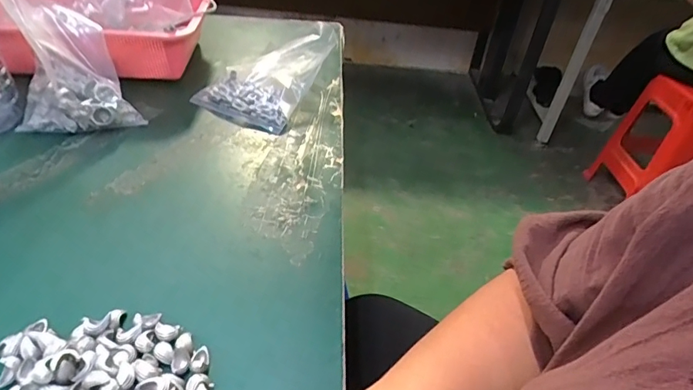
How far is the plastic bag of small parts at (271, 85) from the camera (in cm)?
62.7
